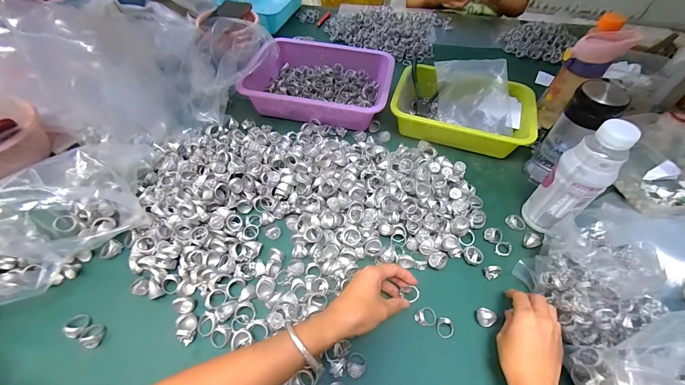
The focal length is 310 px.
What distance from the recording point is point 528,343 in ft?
1.11

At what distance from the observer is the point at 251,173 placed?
0.51 metres

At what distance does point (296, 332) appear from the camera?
0.31m

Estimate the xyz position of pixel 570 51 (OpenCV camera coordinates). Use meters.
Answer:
(0.419, -0.259, 0.568)

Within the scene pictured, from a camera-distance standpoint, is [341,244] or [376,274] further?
[341,244]

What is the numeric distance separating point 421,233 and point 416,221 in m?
0.02

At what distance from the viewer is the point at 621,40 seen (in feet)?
1.73

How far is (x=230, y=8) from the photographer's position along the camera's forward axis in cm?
76.7

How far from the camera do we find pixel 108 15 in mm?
635

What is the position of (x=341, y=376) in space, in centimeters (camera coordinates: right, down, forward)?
(-0.1, 22.0, 36.9)

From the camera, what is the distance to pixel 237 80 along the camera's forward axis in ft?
1.97

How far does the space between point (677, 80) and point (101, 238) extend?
1.09 m

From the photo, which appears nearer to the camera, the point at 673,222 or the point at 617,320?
the point at 617,320

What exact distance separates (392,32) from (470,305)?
0.72 m

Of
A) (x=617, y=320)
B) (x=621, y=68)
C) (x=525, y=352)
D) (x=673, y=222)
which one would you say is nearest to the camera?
(x=525, y=352)

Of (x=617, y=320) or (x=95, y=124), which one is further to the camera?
(x=95, y=124)

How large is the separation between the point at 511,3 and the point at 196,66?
3.274 ft

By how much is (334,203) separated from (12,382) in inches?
17.53

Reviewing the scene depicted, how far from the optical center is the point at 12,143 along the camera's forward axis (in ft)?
1.61

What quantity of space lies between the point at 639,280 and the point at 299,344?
15.47 inches

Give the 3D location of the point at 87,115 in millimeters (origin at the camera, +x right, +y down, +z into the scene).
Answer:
(-451, -137, 545)

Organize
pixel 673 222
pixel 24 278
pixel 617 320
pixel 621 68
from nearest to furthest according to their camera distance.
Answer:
pixel 617 320 < pixel 24 278 < pixel 673 222 < pixel 621 68

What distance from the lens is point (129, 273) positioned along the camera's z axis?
0.44 metres
